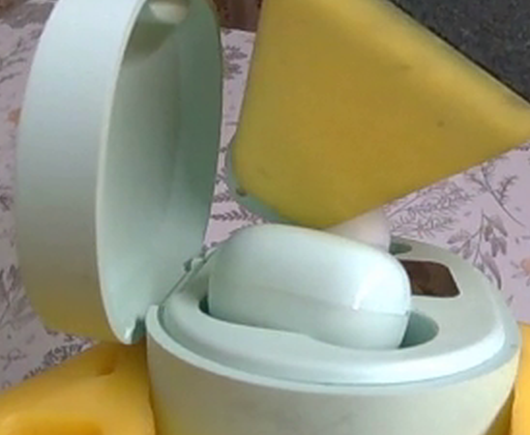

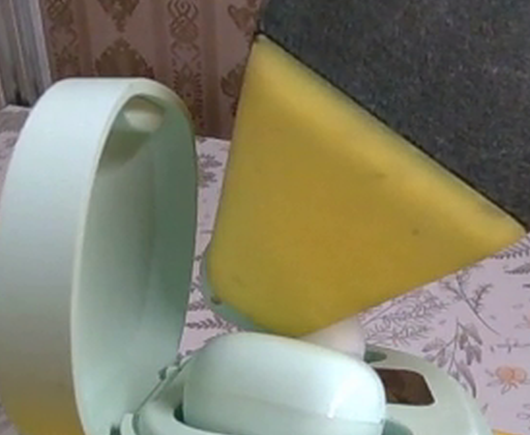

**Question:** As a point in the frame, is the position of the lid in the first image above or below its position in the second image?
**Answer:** above

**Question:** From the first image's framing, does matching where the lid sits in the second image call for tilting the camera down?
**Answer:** no

